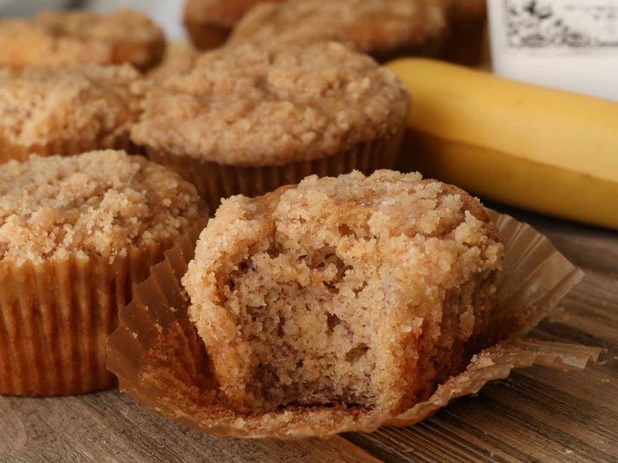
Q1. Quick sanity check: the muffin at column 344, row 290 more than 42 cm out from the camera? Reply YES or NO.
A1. NO.

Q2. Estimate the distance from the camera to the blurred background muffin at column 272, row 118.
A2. 27.8 cm.

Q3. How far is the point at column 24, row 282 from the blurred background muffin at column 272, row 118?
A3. 8.2 cm.

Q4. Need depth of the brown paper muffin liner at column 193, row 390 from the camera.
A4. 23.0 cm.

